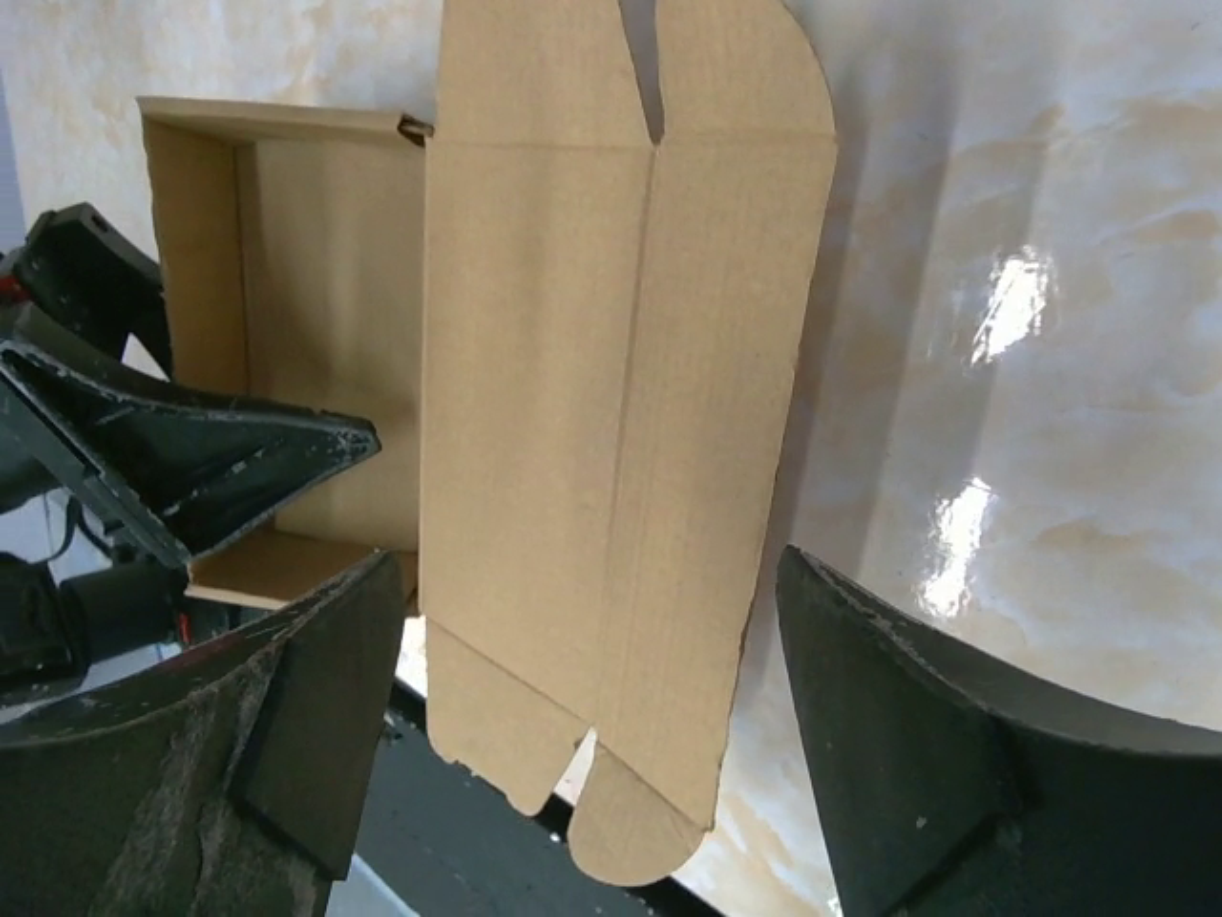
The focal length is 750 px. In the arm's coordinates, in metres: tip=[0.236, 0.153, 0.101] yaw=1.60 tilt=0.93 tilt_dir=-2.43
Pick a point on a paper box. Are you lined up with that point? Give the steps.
Paper box: pixel (621, 266)
Spot straight below the gripper: (717, 517)
Offset right in the image ~ -0.032 m
Offset up in the image ~ 0.061 m
Image right, in the arm's axes = (cos(yaw), sin(yaw)) = (cos(1.60), sin(1.60)) = (-0.029, 1.000)
Image up, in the arm's axes = (-sin(yaw), cos(yaw)) = (-1.000, -0.029)
Move = offset right * image right + offset up * image up = -0.032 * (-0.029, 1.000) + 0.061 * (-1.000, -0.029) = (-0.060, -0.034) m
Goal = tip + move = (0.236, 0.153) + (-0.060, -0.034) = (0.176, 0.119) m
Distance to move = sqrt((-0.060)**2 + (-0.034)**2) = 0.069 m
Lined up (within 0.02 m)? 0.069 >= 0.02, so no
